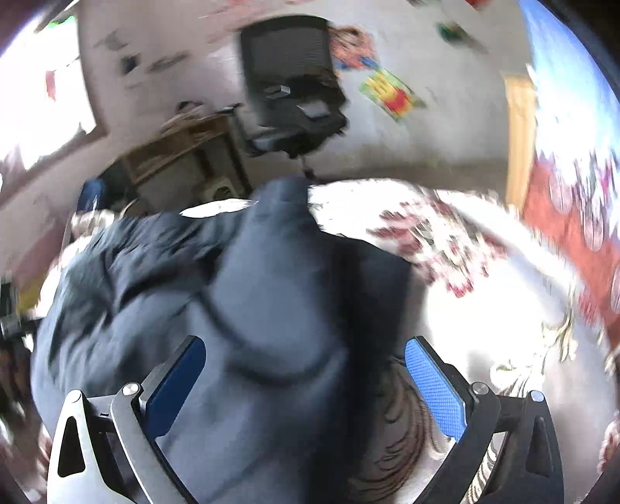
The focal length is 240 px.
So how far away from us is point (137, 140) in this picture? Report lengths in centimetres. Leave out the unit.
105
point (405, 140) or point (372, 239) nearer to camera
point (372, 239)
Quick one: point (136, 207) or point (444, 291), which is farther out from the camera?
point (136, 207)
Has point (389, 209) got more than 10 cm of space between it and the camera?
Yes
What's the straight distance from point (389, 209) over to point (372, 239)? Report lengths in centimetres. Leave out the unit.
6
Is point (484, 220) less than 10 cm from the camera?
No
